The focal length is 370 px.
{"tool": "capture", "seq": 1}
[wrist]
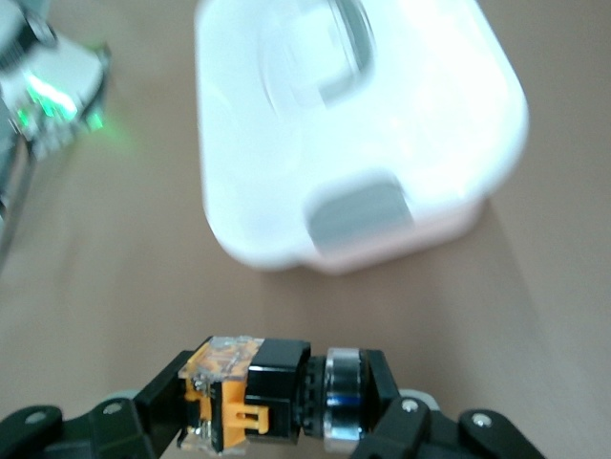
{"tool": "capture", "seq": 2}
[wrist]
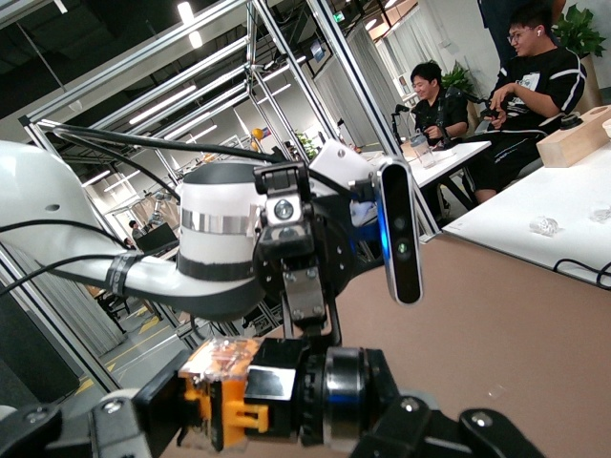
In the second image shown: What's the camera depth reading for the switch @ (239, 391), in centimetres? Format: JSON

{"answer_cm": 12.1}

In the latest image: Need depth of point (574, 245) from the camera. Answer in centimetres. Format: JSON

{"answer_cm": 82.1}

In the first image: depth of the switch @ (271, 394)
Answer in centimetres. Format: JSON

{"answer_cm": 11.9}

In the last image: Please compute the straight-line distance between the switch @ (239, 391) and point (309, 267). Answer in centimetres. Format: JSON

{"answer_cm": 11.8}

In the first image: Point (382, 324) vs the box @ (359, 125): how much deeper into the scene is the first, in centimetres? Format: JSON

{"answer_cm": 9.7}

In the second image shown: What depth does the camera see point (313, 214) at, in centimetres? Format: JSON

{"answer_cm": 23.0}

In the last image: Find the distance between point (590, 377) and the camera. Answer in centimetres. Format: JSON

{"answer_cm": 53.7}

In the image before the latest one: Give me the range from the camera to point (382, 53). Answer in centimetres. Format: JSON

{"answer_cm": 26.9}

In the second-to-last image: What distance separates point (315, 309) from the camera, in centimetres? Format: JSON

{"answer_cm": 39.1}

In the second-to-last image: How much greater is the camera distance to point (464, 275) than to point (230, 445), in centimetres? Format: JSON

{"answer_cm": 21.9}

